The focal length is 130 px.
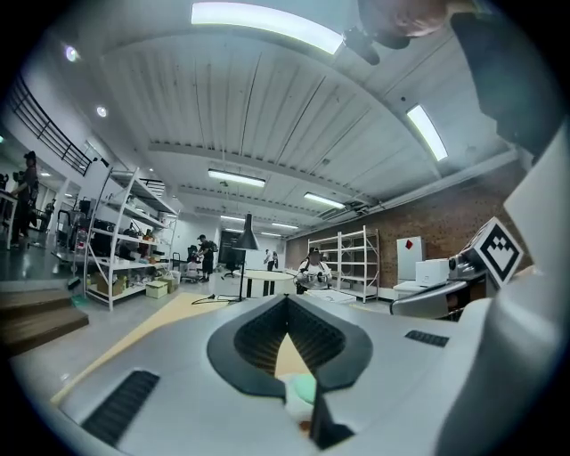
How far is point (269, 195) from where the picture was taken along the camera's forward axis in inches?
166.91

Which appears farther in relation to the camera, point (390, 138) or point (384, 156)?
point (384, 156)

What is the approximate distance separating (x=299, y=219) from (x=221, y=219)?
3.179 m

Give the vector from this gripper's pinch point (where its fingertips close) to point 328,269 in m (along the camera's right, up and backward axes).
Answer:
(0.763, -0.683, -2.186)

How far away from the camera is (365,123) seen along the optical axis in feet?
4.973

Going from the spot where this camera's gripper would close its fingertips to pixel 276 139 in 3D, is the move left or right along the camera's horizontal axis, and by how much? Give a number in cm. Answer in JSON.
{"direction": "left", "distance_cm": 15.6}

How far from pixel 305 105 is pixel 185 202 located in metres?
5.130

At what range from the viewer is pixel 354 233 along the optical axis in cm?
374.6

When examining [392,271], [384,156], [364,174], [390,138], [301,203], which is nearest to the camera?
[390,138]

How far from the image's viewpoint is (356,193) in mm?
3423

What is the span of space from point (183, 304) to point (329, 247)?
5.169m

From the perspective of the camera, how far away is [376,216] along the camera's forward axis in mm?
3715

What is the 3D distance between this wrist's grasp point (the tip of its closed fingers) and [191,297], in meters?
0.813

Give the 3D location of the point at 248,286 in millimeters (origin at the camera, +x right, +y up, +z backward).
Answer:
(-641, -1006, -2183)

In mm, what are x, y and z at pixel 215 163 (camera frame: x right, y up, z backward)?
(-1603, 1492, -2712)

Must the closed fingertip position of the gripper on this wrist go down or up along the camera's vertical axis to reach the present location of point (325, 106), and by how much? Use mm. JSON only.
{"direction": "up", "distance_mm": 1696}

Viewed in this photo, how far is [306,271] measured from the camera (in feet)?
7.329

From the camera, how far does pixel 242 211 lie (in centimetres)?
507.9

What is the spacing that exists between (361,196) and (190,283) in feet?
18.510

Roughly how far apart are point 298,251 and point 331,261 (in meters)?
1.437

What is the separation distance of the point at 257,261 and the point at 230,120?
5100 millimetres

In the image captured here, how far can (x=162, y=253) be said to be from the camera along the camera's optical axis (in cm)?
254.0

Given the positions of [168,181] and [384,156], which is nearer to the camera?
[384,156]

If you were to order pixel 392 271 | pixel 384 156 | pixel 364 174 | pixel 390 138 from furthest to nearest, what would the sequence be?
pixel 392 271 > pixel 364 174 > pixel 384 156 > pixel 390 138

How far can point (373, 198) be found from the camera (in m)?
3.630

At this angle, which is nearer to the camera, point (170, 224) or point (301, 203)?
point (170, 224)

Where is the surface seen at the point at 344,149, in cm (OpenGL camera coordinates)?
(106.2, 142.8, -210.7)
